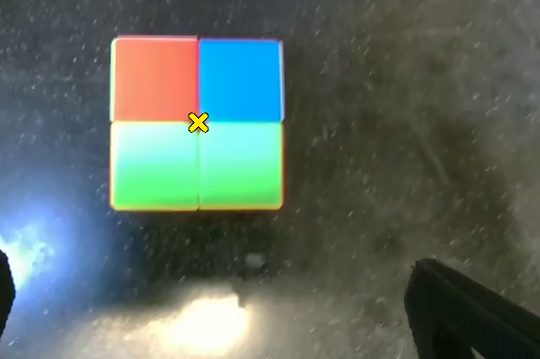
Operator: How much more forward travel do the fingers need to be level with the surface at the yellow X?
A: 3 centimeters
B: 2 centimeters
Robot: A
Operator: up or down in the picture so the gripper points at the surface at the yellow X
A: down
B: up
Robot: B
